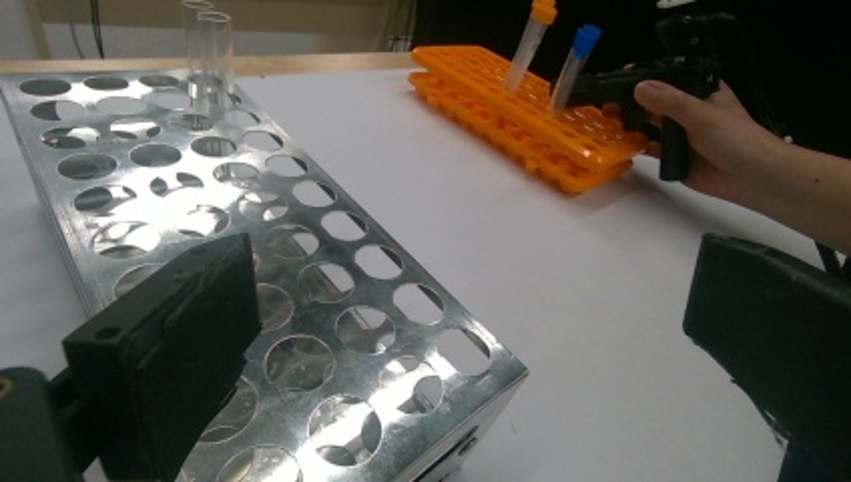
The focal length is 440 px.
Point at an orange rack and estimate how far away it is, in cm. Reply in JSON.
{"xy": [575, 147], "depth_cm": 37.7}
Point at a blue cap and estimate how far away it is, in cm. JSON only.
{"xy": [587, 37], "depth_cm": 34.2}
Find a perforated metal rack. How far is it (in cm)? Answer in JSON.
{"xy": [382, 378], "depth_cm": 12.9}
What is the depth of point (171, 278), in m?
0.070
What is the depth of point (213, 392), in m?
0.073
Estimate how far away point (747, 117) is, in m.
0.376
